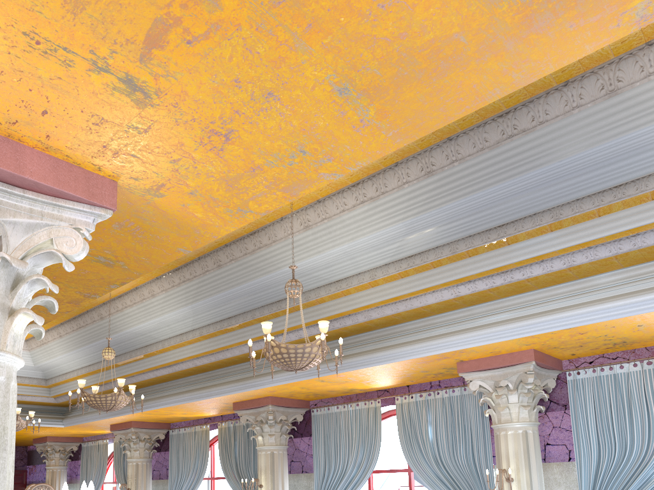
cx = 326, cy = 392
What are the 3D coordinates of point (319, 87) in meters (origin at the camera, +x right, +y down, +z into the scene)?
(-0.03, -1.17, 2.09)

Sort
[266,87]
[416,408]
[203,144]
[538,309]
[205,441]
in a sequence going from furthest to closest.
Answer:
[205,441] → [416,408] → [538,309] → [203,144] → [266,87]

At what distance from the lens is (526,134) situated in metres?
4.87

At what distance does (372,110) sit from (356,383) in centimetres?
671

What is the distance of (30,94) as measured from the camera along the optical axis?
2078 millimetres

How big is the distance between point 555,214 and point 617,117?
3.21ft

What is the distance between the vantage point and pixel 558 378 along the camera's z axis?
760cm

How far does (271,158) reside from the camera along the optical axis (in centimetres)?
255

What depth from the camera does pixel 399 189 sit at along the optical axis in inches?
226

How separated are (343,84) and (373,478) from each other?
855 centimetres

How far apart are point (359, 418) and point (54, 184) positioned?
7.60 metres

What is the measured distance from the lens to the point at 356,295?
7011 mm

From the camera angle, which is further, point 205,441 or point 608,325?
point 205,441

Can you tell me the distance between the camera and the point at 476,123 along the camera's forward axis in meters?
5.04

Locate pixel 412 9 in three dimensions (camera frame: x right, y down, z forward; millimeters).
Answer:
(274, -1231, 1761)

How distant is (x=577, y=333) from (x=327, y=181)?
4.35 meters

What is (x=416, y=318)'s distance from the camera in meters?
7.22

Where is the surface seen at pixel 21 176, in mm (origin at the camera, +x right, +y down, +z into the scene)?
(-1314, -928, 2352)

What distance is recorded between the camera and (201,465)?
12609mm

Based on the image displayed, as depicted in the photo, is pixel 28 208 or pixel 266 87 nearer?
pixel 266 87

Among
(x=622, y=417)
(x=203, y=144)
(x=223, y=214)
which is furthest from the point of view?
(x=622, y=417)

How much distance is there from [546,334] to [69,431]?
1303 cm
